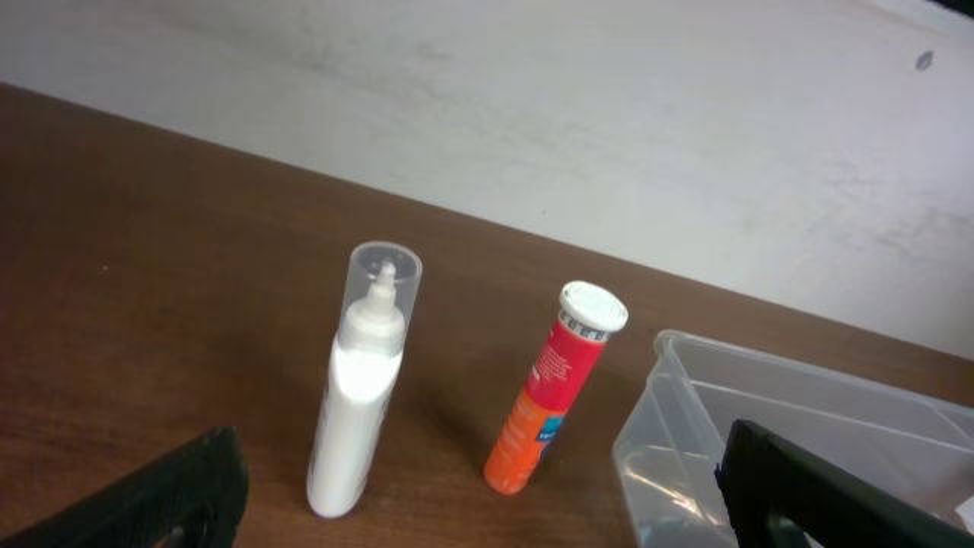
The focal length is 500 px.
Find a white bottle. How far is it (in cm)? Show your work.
Position in the image: (387, 267)
Edges: (329, 373), (392, 387)
Span in the image = sqrt((392 - 329)**2 + (387 - 373)**2) = 65 px
Physical span ~ 2.6 cm
Depth = focal length * physical span / span in the image = 500 * 2.6 / 65 = 20.0 cm
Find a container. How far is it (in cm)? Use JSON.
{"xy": [888, 433], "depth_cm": 35.9}
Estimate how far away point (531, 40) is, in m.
0.533
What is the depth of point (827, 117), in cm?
58.7
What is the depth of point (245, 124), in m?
0.560
